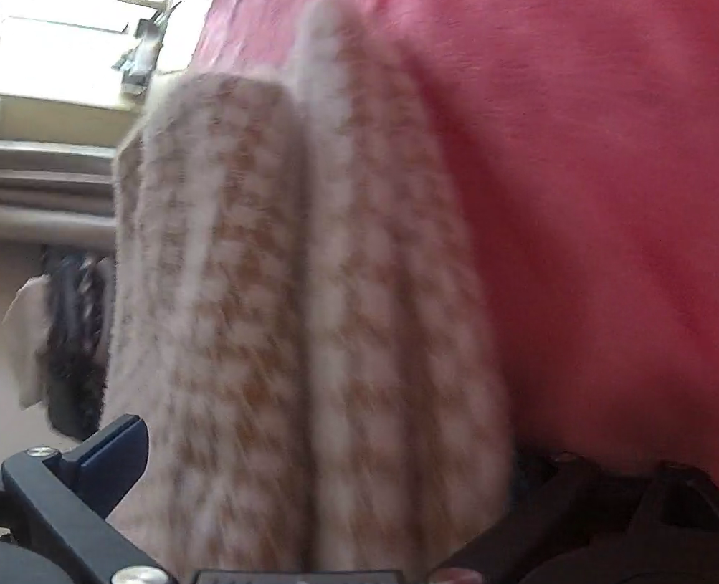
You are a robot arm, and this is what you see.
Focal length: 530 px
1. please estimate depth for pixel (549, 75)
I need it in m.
about 0.119 metres
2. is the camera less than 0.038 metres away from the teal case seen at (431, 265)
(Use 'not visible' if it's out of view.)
not visible
